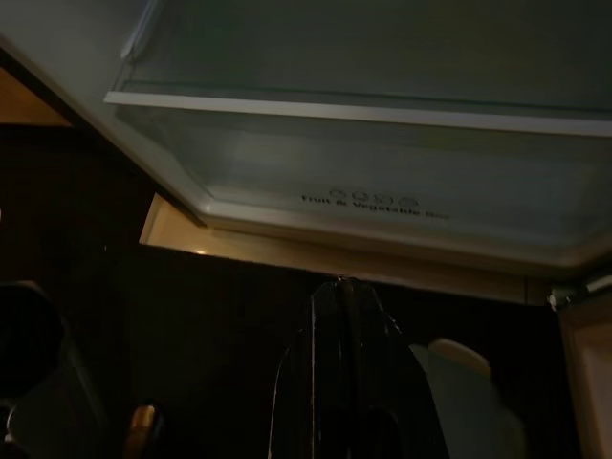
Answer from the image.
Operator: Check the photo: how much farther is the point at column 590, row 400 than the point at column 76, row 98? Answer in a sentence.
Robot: The point at column 590, row 400 is more remote from the camera than the point at column 76, row 98 by 9.5 centimetres.
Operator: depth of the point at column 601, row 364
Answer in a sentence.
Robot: Seen from the camera, the point at column 601, row 364 lies at a depth of 43.4 centimetres.
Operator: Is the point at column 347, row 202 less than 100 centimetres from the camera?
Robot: yes
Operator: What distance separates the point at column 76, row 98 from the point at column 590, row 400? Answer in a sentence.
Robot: The real-world distance between the point at column 76, row 98 and the point at column 590, row 400 is approximately 60.4 centimetres.
